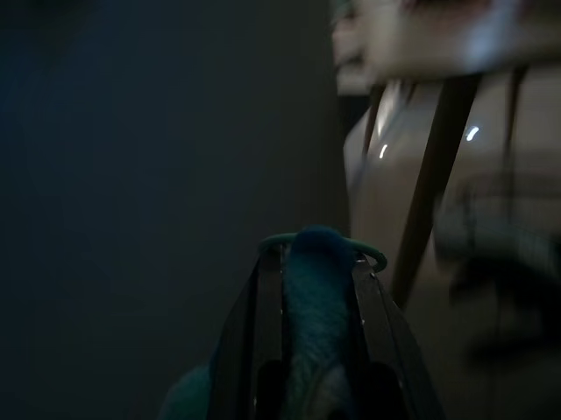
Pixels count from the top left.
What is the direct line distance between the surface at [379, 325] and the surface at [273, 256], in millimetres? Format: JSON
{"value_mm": 33}
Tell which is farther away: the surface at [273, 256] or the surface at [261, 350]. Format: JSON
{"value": "surface at [273, 256]"}
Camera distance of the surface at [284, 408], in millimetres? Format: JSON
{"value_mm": 67}
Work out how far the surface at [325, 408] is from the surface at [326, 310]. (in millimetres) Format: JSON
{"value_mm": 20}
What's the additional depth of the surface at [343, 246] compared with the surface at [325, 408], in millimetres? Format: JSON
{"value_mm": 25}
